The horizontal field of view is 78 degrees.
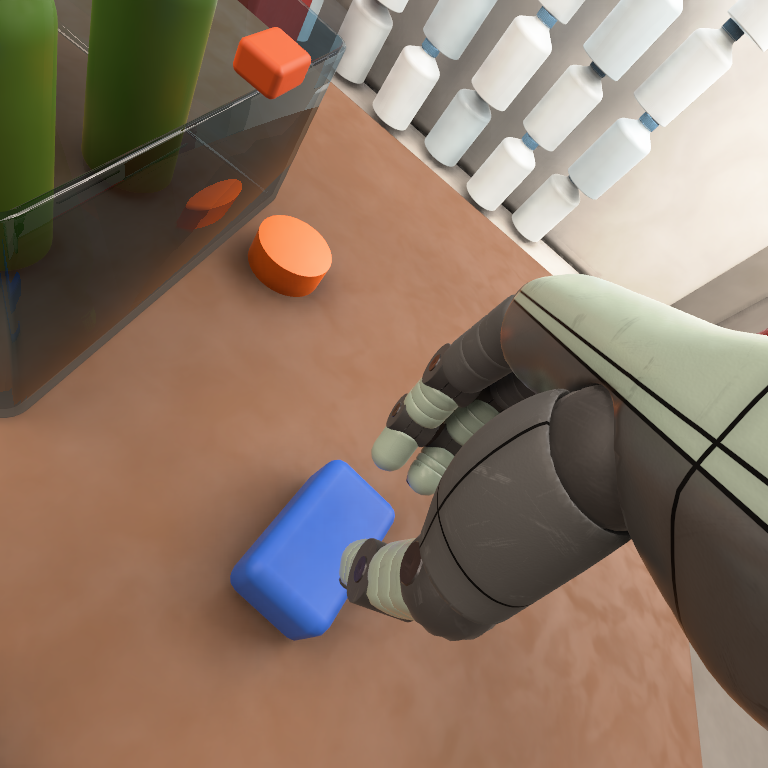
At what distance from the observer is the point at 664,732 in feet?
1.107

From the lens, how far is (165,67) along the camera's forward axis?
0.806 ft

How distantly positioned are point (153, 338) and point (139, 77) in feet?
0.450

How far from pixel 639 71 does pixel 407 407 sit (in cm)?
262.3

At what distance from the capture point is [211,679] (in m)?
0.211

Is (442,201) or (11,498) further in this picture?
(442,201)

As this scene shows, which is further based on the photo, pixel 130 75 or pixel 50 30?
pixel 130 75

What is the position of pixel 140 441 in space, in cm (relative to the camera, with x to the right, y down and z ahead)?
(-12.6, 3.0, 24.2)

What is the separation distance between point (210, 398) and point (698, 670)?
2.150m

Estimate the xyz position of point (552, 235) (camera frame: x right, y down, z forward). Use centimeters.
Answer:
(97.7, -86.1, 272.2)

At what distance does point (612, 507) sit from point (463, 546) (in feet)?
0.106

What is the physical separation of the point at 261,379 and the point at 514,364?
20.2 cm

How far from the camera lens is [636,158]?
202.2 cm

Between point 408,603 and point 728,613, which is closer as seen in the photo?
point 728,613

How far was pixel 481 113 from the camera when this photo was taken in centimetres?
216.6

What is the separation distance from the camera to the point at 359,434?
12.54 inches

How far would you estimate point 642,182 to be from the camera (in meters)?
2.393

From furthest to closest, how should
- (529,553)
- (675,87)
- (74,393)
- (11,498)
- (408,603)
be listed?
1. (675,87)
2. (74,393)
3. (11,498)
4. (408,603)
5. (529,553)

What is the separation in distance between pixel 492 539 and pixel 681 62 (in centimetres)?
243.1

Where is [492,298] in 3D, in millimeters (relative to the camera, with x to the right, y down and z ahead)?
(114, -90, 495)

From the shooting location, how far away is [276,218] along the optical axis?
1.115 ft

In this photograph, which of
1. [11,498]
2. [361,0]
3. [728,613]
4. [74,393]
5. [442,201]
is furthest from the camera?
[361,0]

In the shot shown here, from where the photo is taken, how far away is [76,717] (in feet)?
0.597
